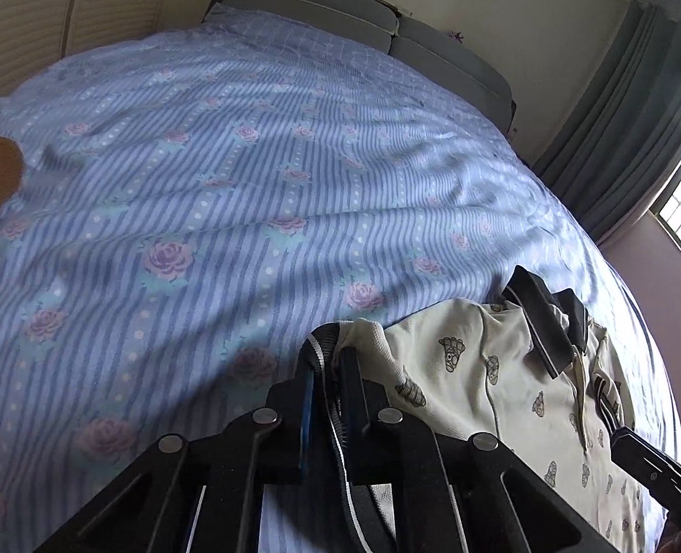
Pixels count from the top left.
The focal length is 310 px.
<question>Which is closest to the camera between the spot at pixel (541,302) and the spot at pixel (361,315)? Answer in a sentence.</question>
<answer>Of the spot at pixel (541,302) and the spot at pixel (361,315), the camera is closer to the spot at pixel (361,315).</answer>
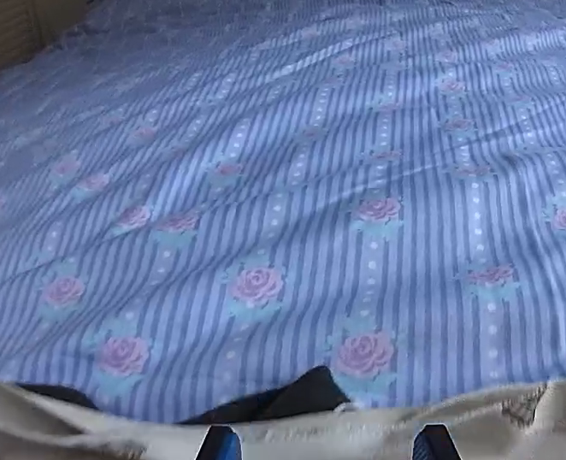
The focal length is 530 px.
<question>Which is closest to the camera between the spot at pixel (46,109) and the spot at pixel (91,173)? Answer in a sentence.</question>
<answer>Of the spot at pixel (46,109) and the spot at pixel (91,173), the camera is closer to the spot at pixel (91,173).</answer>
